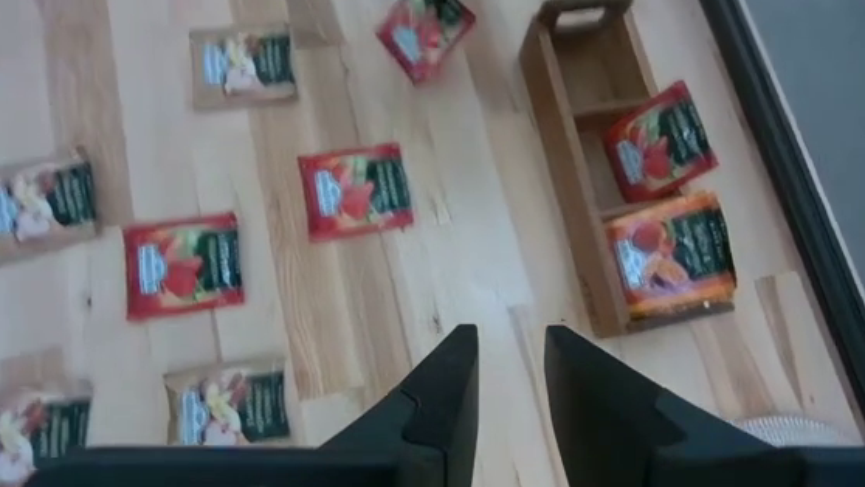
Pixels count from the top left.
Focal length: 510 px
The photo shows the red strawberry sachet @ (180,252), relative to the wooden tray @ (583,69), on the left.
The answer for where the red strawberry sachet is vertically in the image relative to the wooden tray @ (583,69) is down.
